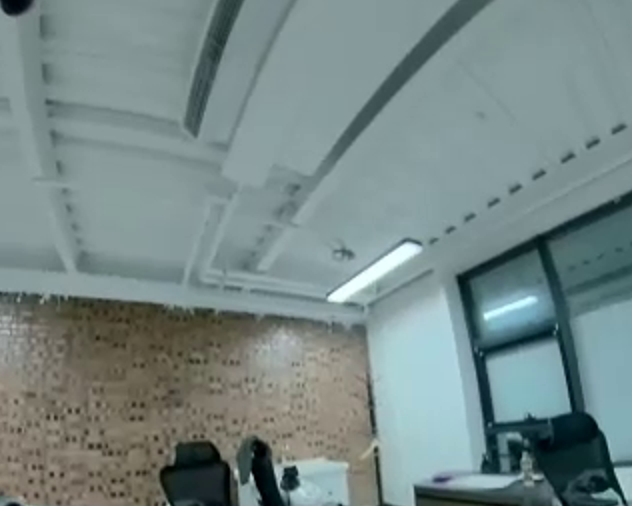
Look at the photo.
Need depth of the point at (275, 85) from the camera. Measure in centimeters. 135
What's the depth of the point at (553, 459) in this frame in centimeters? 107
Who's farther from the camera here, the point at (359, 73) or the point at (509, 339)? point at (509, 339)
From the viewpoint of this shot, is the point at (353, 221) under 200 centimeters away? Nope
